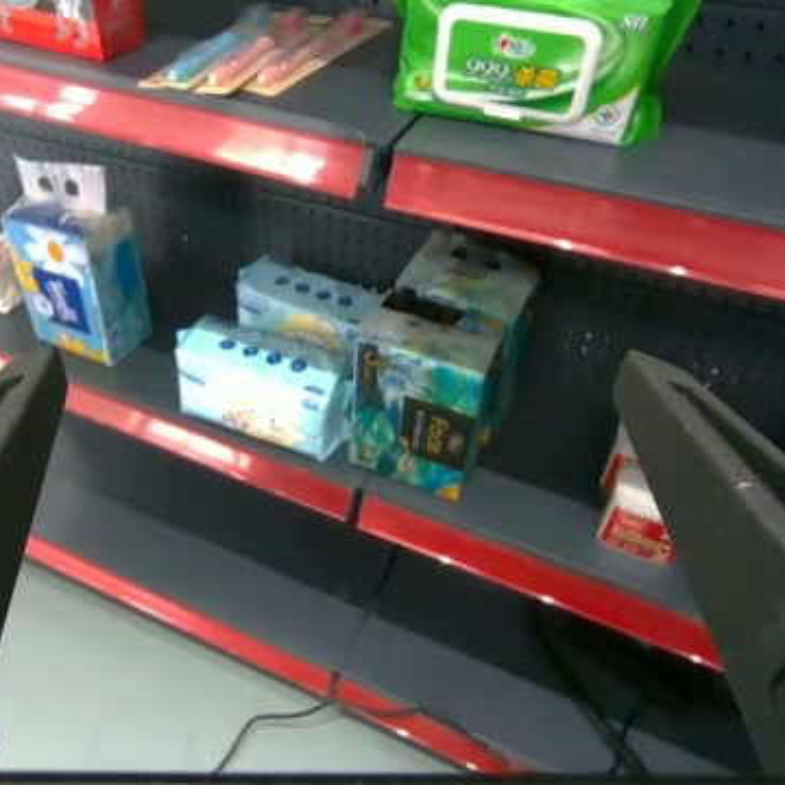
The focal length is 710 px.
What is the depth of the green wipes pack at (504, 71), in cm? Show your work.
Physical span ≈ 18.7 cm
Edges: (400, 71), (659, 71)
Span in the image = 659 − 400 = 259 px
Distance = focal length × physical span / span in the image = 710 × 18.7 / 259 = 51.3 cm
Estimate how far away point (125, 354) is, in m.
0.946
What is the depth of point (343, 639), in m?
1.056
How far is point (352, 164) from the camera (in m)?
0.545
